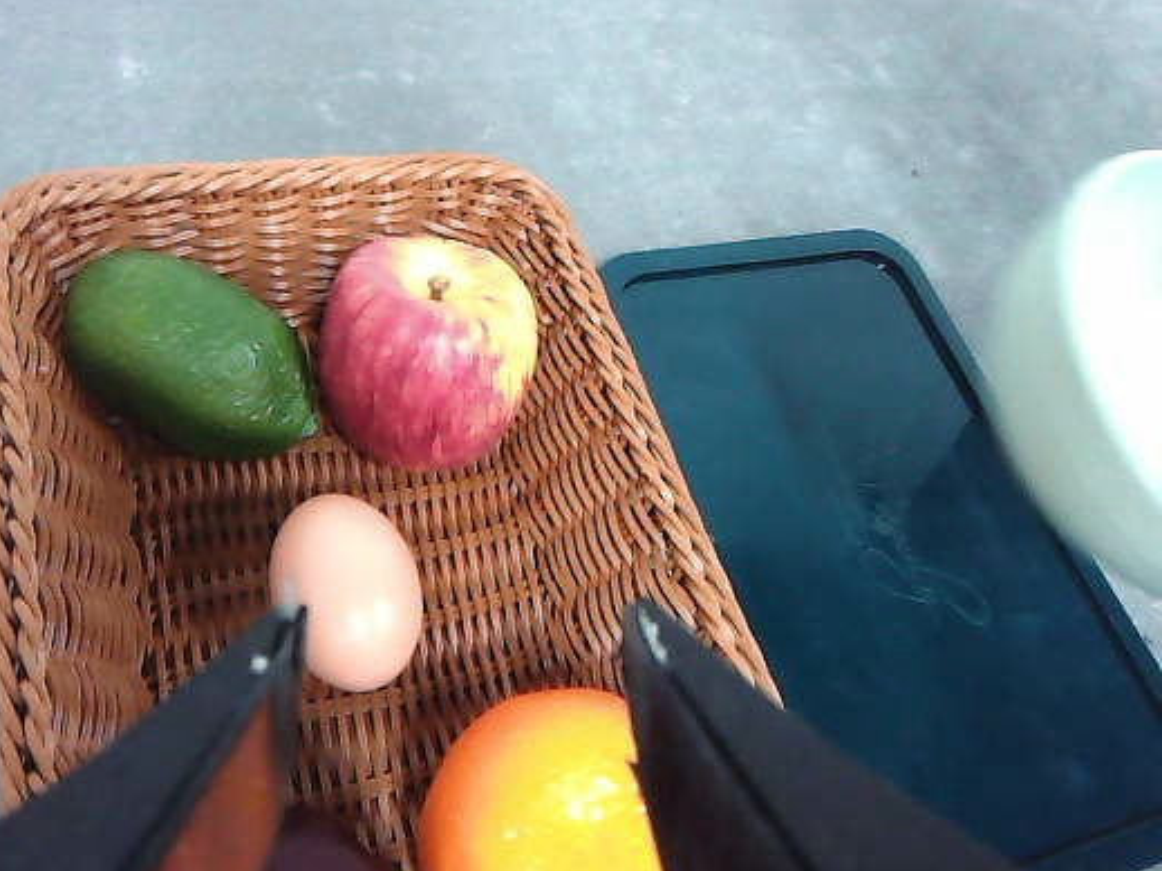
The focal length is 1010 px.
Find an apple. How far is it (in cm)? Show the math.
Location: (430, 348)
Edges: (397, 467), (454, 241)
Span in pixels = sqrt((454 - 397)**2 + (467 - 241)**2) = 233 px
Physical span ~ 7.6 cm
Depth = focal length * physical span / span in pixels = 1010 * 7.6 / 233 = 32.9 cm
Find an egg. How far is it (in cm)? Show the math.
Location: (345, 592)
Edges: (303, 505), (395, 674)
Span in pixels = sqrt((395 - 303)**2 + (674 - 505)**2) = 192 px
Physical span ~ 5.6 cm
Depth = focal length * physical span / span in pixels = 1010 * 5.6 / 192 = 29.5 cm
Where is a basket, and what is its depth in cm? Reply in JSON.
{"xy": [68, 592], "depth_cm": 27.4}
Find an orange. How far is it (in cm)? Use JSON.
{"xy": [540, 818], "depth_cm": 24.7}
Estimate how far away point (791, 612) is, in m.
0.368
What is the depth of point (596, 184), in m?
0.467
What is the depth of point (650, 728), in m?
0.110
